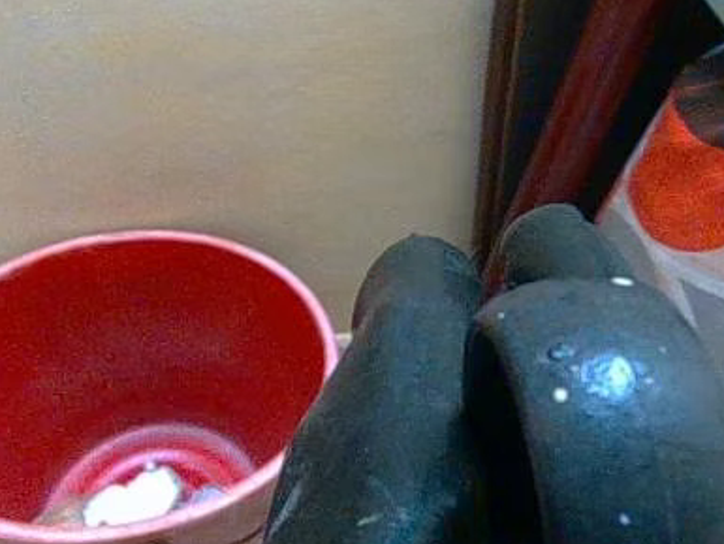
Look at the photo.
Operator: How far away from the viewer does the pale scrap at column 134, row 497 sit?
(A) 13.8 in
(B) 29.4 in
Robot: (B) 29.4 in
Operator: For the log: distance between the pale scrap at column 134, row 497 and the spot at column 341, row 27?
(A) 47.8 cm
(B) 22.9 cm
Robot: (A) 47.8 cm
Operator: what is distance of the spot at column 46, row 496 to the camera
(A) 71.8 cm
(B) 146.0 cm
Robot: (A) 71.8 cm
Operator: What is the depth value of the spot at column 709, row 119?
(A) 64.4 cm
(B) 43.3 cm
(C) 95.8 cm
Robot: (B) 43.3 cm
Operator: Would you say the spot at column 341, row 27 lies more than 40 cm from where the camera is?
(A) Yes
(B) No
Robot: (A) Yes
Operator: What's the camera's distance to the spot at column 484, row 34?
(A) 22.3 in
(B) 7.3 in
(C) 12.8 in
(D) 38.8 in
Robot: (A) 22.3 in
